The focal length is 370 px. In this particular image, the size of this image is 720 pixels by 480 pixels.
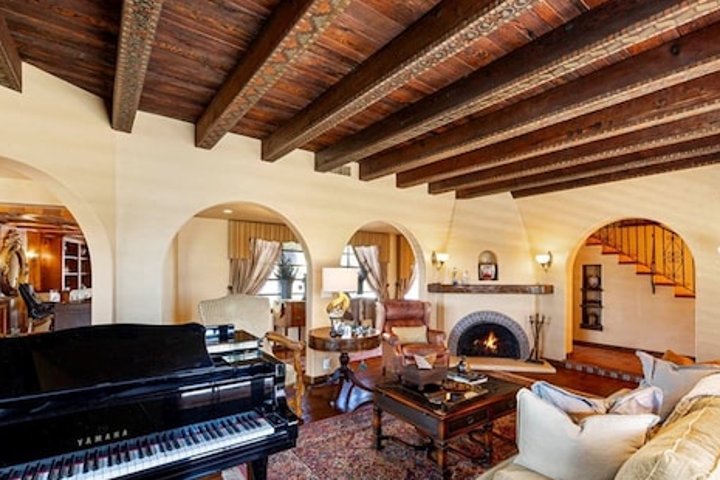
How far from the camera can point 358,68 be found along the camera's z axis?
8.47ft

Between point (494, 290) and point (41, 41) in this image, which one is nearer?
point (41, 41)

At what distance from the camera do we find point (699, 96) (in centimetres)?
230

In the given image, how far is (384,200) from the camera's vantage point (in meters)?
5.18

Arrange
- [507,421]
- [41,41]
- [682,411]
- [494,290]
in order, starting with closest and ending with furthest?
[682,411]
[41,41]
[507,421]
[494,290]

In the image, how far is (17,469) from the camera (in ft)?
4.54

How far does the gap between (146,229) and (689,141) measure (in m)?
5.33

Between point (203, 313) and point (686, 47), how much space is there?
422 cm

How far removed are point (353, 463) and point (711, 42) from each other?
339 cm

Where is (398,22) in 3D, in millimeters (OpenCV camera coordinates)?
(236, -1173, 2121)

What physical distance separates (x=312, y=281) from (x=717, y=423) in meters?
3.92

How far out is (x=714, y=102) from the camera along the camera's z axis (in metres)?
2.24

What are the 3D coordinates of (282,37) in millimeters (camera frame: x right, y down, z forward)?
(-362, -998, 2018)

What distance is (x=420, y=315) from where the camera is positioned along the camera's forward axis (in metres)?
5.21

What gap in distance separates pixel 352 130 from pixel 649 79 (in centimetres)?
251

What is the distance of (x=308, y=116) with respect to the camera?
324 cm

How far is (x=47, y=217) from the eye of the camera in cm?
571

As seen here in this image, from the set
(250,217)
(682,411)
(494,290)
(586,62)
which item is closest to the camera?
(682,411)

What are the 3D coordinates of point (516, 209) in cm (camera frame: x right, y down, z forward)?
(260, -47, 583)

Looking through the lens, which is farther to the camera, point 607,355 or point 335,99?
point 607,355

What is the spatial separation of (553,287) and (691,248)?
5.98 ft

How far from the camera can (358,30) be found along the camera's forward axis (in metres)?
2.22

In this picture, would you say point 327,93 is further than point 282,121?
No
